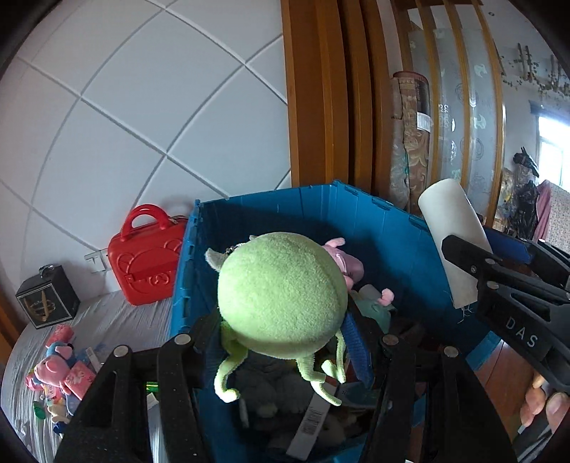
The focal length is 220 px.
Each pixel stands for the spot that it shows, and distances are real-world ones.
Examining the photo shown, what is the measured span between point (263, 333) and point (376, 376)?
4.9 centimetres

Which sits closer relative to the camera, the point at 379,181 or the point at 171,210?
the point at 171,210

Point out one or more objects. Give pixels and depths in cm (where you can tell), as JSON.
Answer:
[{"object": "white roll", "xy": [452, 211], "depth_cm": 12.8}, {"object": "pink plush", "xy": [341, 260]}, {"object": "black gift box", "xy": [46, 302]}, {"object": "round green plush toy", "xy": [281, 295], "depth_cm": 8.8}, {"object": "red toy case", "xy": [145, 256], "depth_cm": 52.5}, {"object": "open blue crate", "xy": [249, 214], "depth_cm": 56.9}]

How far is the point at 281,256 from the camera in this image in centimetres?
9.5

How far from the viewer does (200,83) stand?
0.539 meters

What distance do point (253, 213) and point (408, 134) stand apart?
2.962 ft

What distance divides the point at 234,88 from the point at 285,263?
2.466 feet

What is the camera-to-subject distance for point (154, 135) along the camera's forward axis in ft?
1.784

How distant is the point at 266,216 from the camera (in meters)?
0.585

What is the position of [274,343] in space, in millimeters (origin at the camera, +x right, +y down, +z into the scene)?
(-4, 44, 87)

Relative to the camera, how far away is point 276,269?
92mm

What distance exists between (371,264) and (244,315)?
17.66 inches

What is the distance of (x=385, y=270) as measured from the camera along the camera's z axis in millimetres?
432

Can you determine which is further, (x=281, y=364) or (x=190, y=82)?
(x=190, y=82)

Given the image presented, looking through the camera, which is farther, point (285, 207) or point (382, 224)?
point (285, 207)

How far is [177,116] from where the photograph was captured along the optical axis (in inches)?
21.88

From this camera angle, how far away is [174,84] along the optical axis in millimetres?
499

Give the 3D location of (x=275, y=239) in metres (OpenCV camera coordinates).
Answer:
(-0.004, -0.001, 0.103)
